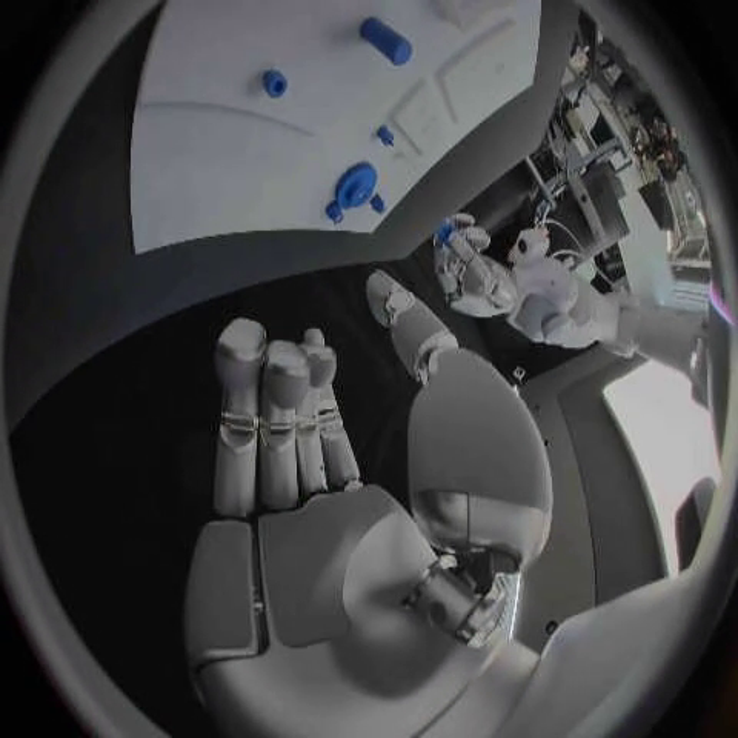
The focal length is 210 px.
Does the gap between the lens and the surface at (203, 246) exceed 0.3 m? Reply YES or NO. NO
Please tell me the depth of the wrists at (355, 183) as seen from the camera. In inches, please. 8.5 in
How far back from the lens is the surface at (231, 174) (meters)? 0.123 m
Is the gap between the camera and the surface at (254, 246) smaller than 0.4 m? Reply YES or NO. YES
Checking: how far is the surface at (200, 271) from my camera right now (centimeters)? 19.1 cm
